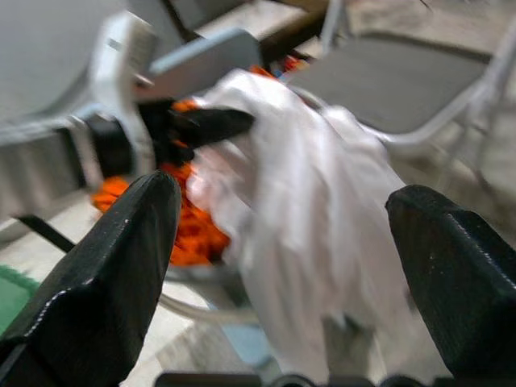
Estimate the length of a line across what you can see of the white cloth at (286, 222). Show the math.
True span ≈ 20.6 cm
Edge pixels: (225, 255), (389, 167)
Span in the image = √((389 - 225)² + (255 - 167)²) = 186 px
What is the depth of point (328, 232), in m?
0.309
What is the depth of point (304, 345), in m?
0.339
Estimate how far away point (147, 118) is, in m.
0.246
